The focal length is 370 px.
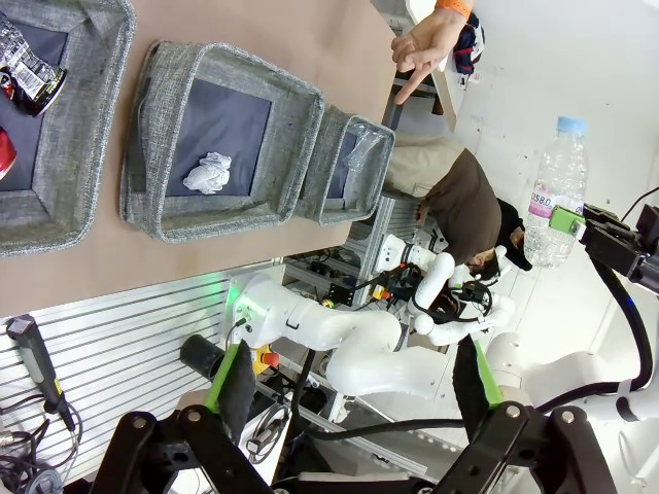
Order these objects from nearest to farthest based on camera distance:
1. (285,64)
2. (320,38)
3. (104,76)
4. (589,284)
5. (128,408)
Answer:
(104,76) < (285,64) < (320,38) < (128,408) < (589,284)

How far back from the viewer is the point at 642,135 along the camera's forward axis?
229.8 cm

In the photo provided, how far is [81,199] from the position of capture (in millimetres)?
282

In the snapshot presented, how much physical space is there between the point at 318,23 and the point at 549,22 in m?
2.673

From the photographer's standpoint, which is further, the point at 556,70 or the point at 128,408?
the point at 556,70

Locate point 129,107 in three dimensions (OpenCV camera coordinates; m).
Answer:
(-0.225, -0.161, 0.349)

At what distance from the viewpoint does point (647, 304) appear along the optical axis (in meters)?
2.254

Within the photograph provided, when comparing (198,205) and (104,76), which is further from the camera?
(198,205)

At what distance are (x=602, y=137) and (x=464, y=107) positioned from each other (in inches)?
50.96

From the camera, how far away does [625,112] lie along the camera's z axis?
2328 mm

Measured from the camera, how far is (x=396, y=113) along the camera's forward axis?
327.9 centimetres

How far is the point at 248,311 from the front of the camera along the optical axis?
0.907 metres

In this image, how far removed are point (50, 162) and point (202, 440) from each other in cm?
33.8

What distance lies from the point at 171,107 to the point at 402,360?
652mm

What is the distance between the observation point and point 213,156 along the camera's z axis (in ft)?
1.586

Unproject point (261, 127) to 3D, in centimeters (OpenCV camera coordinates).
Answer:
(-11.3, -19.7, 55.7)

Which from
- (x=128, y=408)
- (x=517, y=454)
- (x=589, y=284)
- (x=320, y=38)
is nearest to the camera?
(x=517, y=454)

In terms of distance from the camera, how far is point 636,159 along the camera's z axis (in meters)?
2.375

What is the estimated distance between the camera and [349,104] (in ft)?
2.621

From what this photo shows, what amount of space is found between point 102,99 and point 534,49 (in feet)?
10.900

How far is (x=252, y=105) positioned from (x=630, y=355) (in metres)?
3.308

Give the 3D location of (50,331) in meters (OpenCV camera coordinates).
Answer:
(-0.458, 0.129, 0.474)

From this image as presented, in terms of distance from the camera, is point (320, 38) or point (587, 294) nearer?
point (320, 38)
